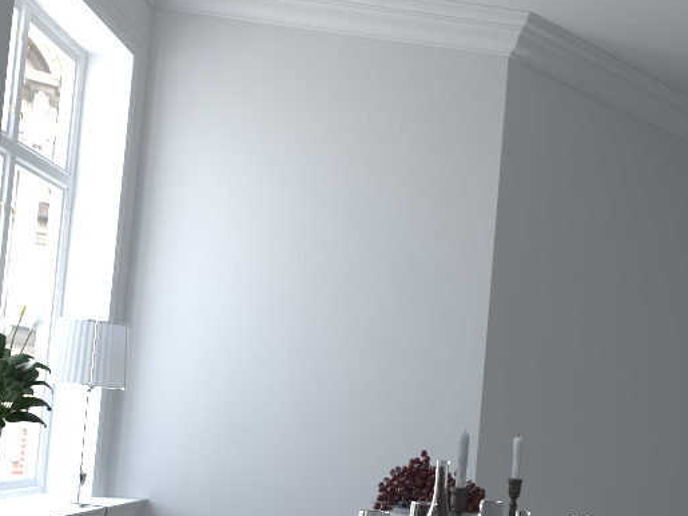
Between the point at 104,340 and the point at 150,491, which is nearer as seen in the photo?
the point at 104,340

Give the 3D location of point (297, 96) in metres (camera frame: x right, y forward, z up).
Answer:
(-0.23, 5.84, 0.78)

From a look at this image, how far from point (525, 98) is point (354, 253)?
1.22m

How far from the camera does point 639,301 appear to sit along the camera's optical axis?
6.89 m

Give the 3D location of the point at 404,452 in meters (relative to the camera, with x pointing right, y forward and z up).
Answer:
(0.29, 5.70, -0.95)

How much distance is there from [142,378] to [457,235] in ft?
5.52

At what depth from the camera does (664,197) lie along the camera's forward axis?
712 centimetres

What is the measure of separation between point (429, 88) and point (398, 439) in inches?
68.3

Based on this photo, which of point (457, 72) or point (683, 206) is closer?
point (457, 72)

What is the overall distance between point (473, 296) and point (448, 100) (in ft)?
3.20

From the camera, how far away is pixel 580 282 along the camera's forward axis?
644cm

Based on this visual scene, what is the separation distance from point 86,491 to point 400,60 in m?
2.56

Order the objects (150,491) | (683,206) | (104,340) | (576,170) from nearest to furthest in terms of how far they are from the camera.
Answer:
(104,340)
(150,491)
(576,170)
(683,206)

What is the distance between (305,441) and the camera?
5.64 meters

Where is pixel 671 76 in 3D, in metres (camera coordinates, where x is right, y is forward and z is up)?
(1.84, 6.72, 1.01)

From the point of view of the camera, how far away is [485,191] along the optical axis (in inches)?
233

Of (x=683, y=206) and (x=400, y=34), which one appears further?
(x=683, y=206)

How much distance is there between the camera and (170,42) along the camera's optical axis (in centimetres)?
579

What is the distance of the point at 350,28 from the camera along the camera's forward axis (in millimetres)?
5900

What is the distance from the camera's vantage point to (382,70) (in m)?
5.92

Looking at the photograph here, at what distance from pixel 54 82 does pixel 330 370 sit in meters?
1.83

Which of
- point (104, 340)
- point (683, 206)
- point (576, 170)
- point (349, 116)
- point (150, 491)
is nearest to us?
point (104, 340)

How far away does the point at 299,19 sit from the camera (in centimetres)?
585
